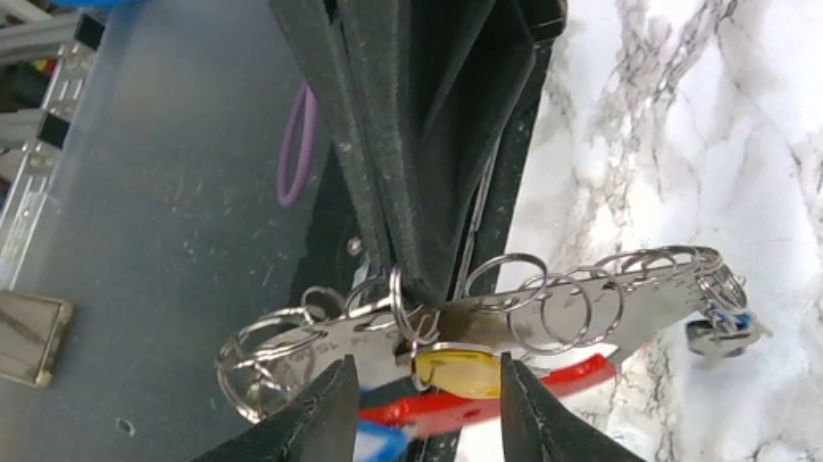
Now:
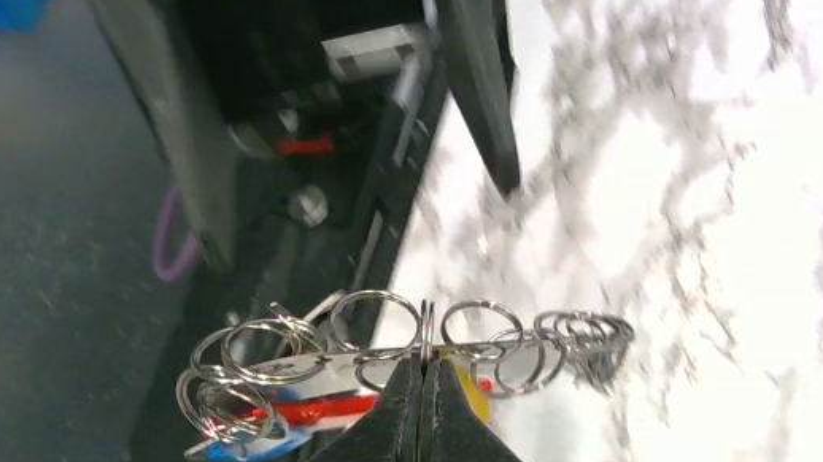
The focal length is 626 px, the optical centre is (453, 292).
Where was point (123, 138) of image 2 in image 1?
[245, 81]
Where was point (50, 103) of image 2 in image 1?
[182, 63]
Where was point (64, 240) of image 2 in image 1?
[200, 189]
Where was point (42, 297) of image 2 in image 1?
[185, 247]
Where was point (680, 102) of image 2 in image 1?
out of view
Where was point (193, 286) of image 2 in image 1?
[315, 216]
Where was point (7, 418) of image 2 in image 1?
[164, 364]
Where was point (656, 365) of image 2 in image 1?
out of view
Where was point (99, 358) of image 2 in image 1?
[235, 299]
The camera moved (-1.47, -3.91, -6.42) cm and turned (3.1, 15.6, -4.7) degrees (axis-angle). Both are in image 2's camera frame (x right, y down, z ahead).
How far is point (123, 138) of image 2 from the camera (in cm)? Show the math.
Same point in image 1: (245, 81)
Lens distortion: small
Corrected for the turn = (245, 81) rotated by (-3.1, -15.6, 4.7) degrees = (58, 66)
Parallax in y = 66 - 138 = -72 px
Pixels from centre = 66 - 292 = -226 px
Depth = (focal length · move down - pixels from centre · move ahead) / parallax = (626 · (-3.91) - (-226) · (-6.42)) / (-72) = (-2447.66 - 1450.92) / (-72) = -3898.58 / (-72) = 54.1 cm
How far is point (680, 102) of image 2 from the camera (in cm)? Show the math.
Same point in image 1: out of view, so can't triangulate
Estimated depth ≈ 43.6 cm
